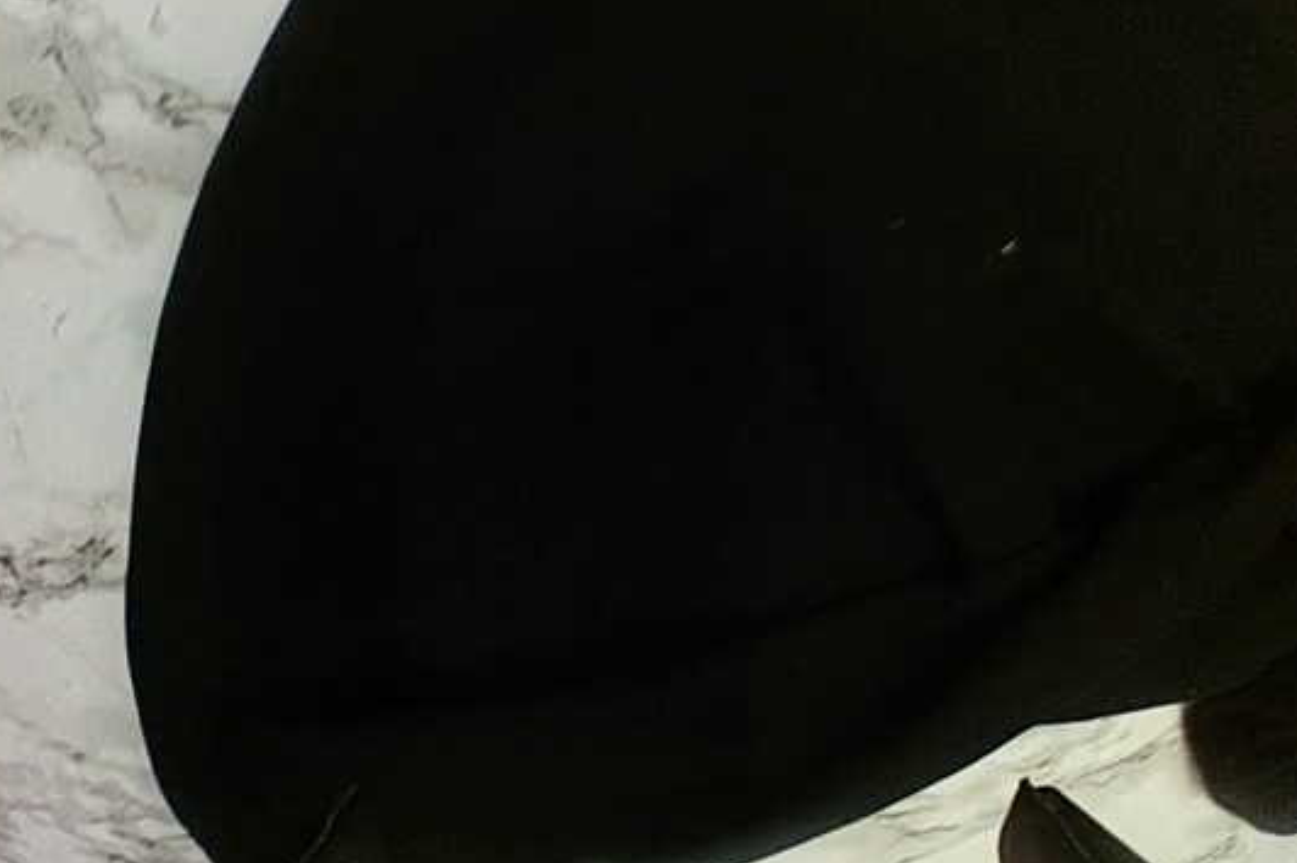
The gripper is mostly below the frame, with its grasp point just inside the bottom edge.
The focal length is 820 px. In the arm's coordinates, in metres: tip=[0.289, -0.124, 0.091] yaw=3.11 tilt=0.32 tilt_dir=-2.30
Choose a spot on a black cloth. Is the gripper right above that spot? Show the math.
Black cloth: pixel (798, 296)
Where the gripper would land: (613, 607)
Error right in the picture ≈ 0.041 m
Error up in the picture ≈ 0.063 m
Picture right, in the arm's axes = (cos(yaw), sin(yaw)) = (cos(3.11), sin(3.11)) = (-1.000, 0.032)
Picture up, in the arm's axes = (-sin(yaw), cos(yaw)) = (-0.032, -1.000)
Move = error right × picture right + error up × picture up = 0.041 × (-1.000, 0.032) + 0.063 × (-0.032, -1.000) = (-0.043, -0.062) m
New position = tip + move = (0.289, -0.124) + (-0.043, -0.062) = (0.246, -0.186) m
Length of the move = √((-0.043)² + (-0.062)²) = 0.075 m
Lined up (within 0.02 m)? 0.075 ≥ 0.02, so no
